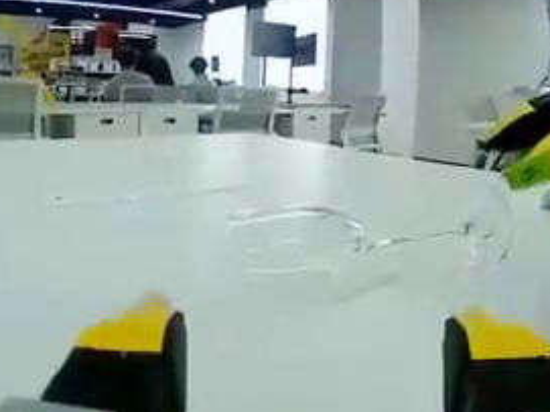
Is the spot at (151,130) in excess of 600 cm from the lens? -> no
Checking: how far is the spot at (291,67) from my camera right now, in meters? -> Estimated at 4.052 m.
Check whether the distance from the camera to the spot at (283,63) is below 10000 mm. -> yes
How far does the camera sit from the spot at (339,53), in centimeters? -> I'd say 417.0 cm.
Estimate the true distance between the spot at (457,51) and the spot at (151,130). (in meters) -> My estimate is 3.480 m.
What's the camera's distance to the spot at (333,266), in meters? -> About 0.356 m.
